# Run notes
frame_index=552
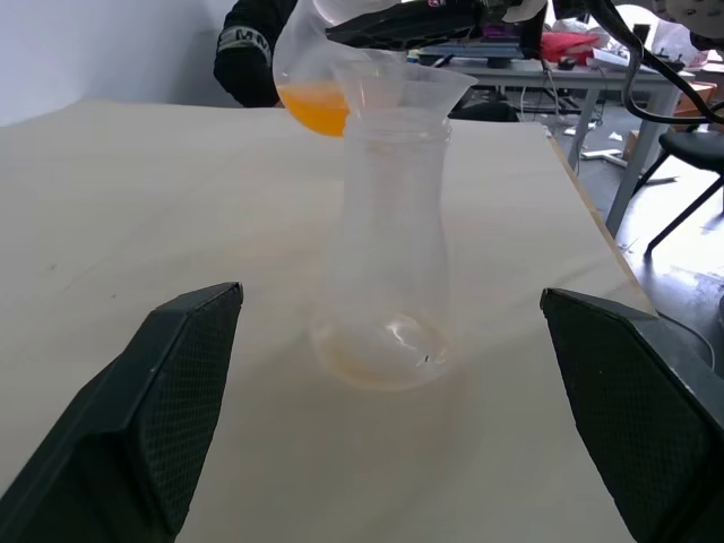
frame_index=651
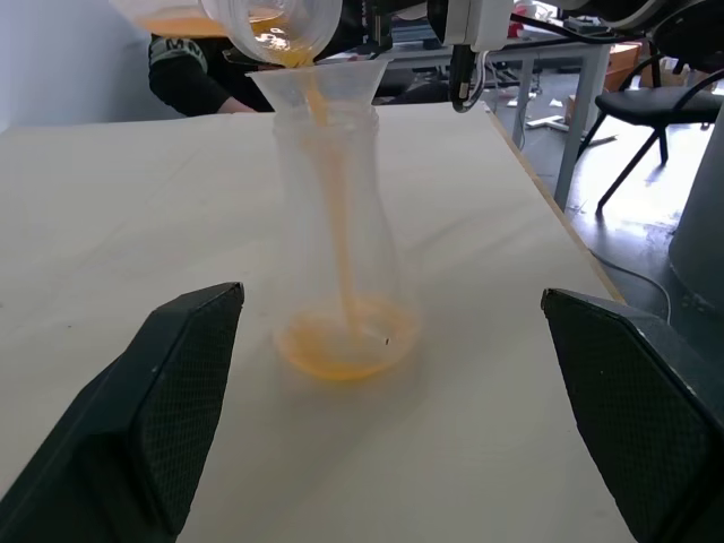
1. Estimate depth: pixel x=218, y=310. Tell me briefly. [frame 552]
Estimated at 0.085m.
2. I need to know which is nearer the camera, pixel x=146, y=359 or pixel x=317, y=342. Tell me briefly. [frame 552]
Pixel x=146, y=359.
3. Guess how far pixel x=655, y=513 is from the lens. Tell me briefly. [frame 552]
Roughly 0.065m from the viewpoint.
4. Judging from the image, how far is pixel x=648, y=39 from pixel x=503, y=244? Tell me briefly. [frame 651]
approx 0.183m
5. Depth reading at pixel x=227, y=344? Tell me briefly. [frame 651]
I'd estimate 0.090m.
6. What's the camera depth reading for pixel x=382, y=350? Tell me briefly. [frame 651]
It's roughly 0.255m from the lens.
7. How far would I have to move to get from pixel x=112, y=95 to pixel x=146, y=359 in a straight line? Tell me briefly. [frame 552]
The distance is about 0.923m.
